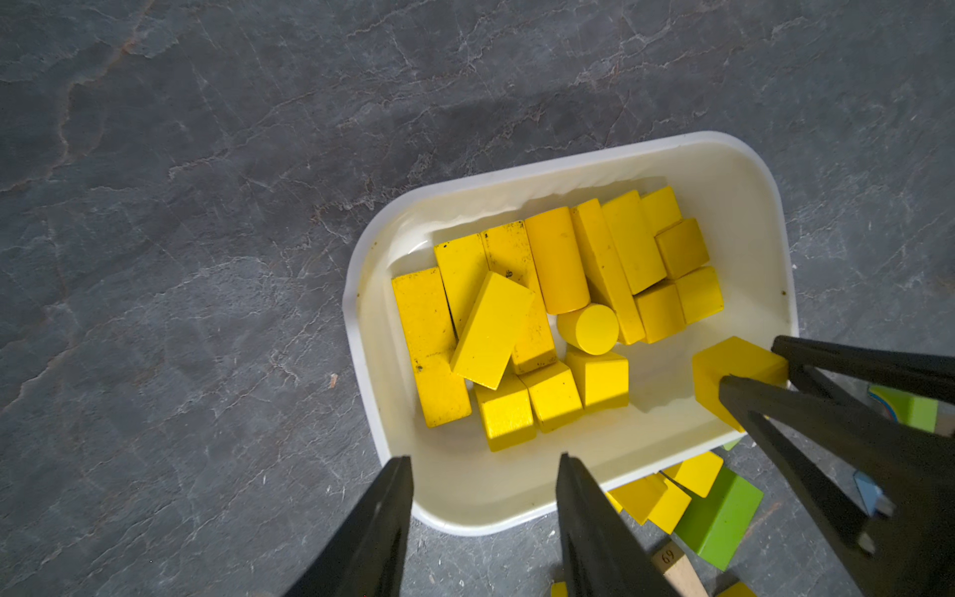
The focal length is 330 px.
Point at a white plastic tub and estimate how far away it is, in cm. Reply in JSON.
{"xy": [479, 492], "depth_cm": 18.2}
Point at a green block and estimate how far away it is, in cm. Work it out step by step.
Location: (717, 517)
Edges: (697, 554), (739, 476)
Apparent span = sqrt((739 - 697)^2 + (554 - 476)^2) = 89 px
True span: about 6.0 cm
Distance = focal length * true span / apparent span = 330 * 6.0 / 89 = 22.2 cm
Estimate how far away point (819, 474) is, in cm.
14.1
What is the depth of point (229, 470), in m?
0.203
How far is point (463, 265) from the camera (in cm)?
20.8
